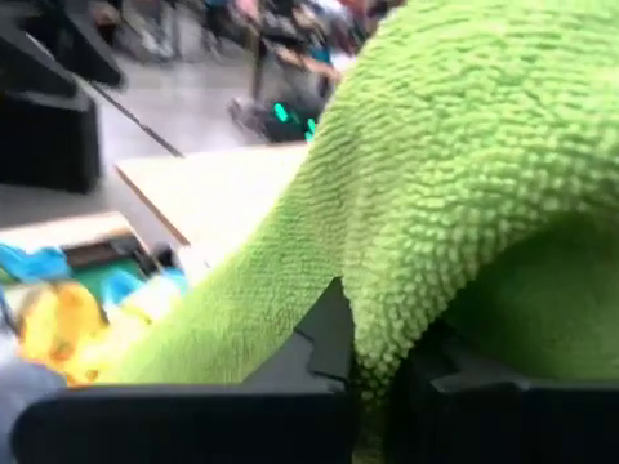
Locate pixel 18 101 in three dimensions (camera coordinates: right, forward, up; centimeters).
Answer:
(-165.4, 238.4, 74.5)

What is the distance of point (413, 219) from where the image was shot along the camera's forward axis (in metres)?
0.076

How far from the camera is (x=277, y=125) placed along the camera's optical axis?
3.731 m

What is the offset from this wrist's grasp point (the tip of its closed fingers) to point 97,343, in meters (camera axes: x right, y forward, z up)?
(-0.290, 0.442, -0.128)

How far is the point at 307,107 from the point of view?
3.598 metres

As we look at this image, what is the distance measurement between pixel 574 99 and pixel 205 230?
0.899 m

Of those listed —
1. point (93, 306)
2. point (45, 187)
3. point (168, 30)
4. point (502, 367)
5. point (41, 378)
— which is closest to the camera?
point (502, 367)

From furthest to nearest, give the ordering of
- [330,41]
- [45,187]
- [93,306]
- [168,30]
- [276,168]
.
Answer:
[168,30], [330,41], [45,187], [276,168], [93,306]

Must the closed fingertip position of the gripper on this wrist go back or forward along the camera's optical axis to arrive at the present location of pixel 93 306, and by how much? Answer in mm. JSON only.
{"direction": "forward", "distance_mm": 564}

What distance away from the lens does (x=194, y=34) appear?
4563mm

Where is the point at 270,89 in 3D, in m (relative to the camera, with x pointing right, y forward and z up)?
(-0.375, 4.017, 1.364)

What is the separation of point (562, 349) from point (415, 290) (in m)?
0.038

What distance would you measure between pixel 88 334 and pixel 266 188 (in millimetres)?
634

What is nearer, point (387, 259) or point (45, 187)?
point (387, 259)

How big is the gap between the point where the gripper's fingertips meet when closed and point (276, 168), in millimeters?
1224

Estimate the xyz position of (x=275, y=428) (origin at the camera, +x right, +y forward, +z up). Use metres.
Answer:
(-0.003, 0.035, -0.016)

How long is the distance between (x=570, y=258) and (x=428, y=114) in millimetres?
39

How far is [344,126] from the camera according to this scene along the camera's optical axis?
0.090 metres

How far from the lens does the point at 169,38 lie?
4.510 m

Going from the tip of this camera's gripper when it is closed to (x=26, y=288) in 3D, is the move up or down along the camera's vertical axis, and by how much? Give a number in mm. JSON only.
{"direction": "down", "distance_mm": 59}

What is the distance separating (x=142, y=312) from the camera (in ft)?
1.984

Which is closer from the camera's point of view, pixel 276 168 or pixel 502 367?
pixel 502 367

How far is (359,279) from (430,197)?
23 millimetres

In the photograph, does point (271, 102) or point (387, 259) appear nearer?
point (387, 259)

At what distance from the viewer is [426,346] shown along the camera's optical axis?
69 millimetres

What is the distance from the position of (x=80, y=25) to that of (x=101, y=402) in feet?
1.025

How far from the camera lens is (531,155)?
6.8cm
